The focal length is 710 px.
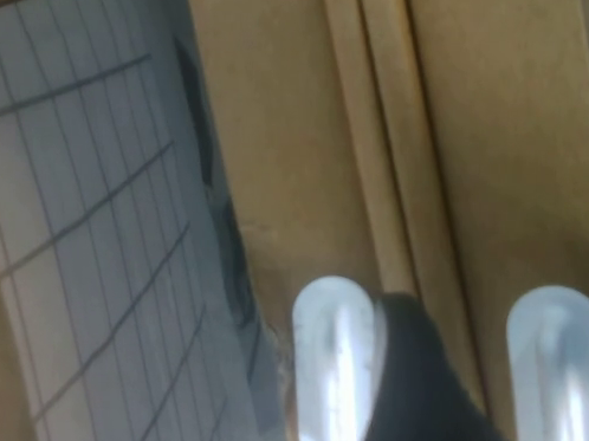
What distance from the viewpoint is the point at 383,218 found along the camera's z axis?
13.5cm

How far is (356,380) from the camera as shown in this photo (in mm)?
138

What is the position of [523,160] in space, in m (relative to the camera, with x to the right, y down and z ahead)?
(0.039, -0.010, 0.127)

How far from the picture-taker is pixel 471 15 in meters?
0.12

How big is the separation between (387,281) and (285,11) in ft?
0.18

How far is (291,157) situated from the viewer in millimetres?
139

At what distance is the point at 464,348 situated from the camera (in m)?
0.14

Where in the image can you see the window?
[83,226]

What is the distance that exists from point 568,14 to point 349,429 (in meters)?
0.08

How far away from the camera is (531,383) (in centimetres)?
12.9

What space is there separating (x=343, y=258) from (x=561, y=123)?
0.149ft

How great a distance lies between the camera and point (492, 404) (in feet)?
0.45

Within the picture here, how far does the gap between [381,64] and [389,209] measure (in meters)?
0.03

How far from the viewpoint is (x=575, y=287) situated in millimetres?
129

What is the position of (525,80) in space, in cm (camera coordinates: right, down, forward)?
(3.9, -2.4, 12.4)

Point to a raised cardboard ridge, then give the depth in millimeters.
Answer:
(375, 118), 132 millimeters

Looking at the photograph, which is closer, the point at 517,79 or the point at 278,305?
the point at 517,79
